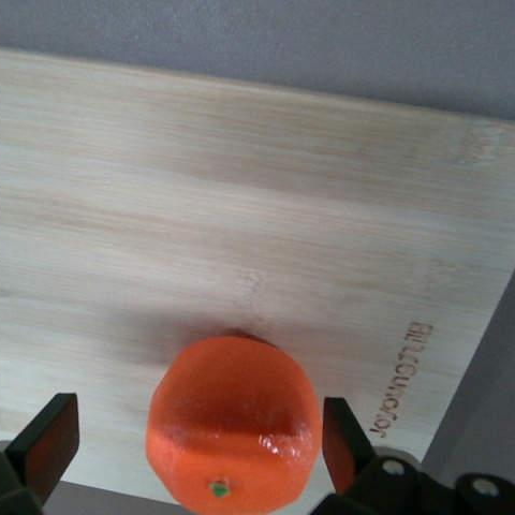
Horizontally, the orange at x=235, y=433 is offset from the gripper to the right.
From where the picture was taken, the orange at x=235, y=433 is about 15 cm away.
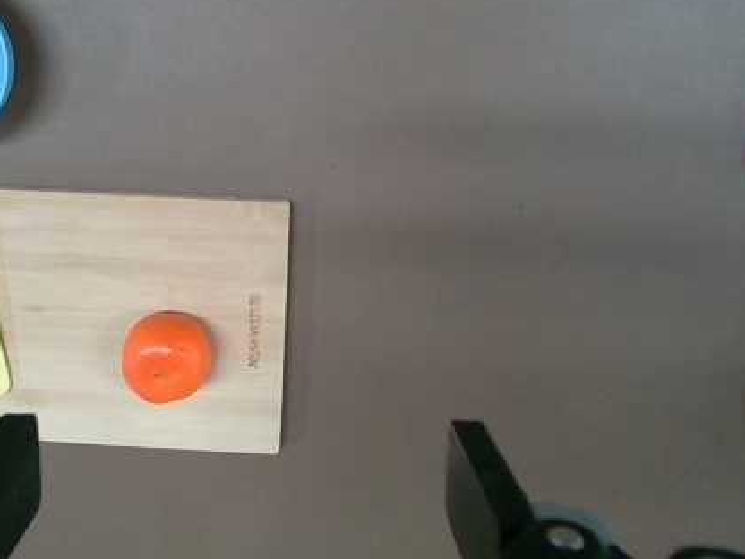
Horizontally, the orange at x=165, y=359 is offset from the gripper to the left.
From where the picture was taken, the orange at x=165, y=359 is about 57 cm away.
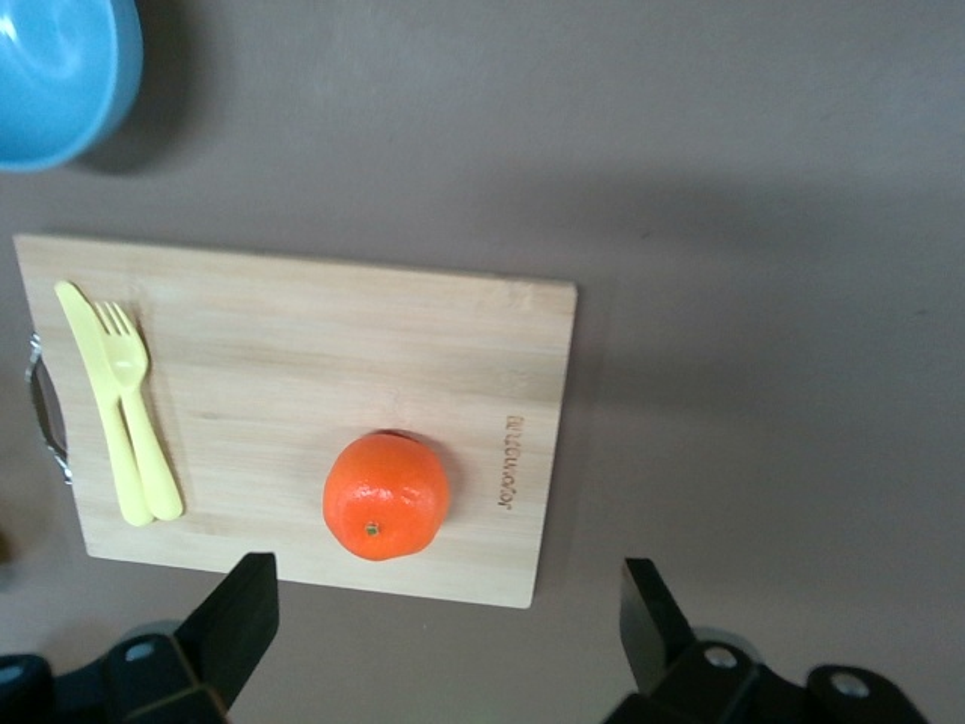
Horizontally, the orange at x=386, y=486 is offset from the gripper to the left.
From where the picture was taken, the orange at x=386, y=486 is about 33 cm away.
